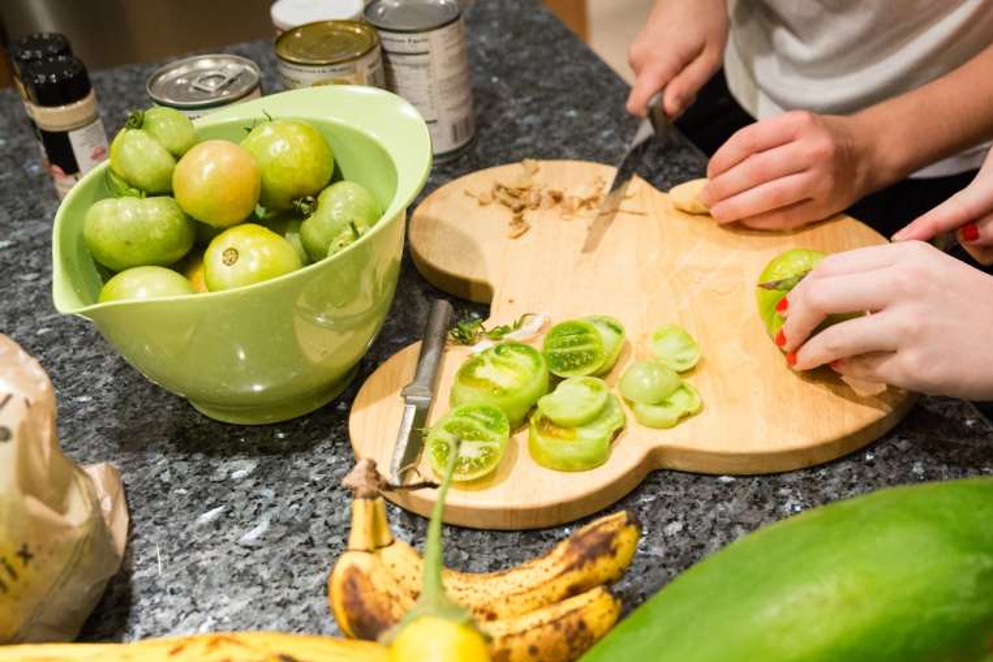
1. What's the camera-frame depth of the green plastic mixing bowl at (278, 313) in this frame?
Around 38.6 in.
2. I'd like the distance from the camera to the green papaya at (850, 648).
Roughly 30.6 in from the viewpoint.
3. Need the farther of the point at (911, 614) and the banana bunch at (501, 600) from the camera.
The banana bunch at (501, 600) is further.
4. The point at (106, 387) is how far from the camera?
Its depth is about 44.7 in.
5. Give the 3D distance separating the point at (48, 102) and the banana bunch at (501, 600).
roughly 22.8 in
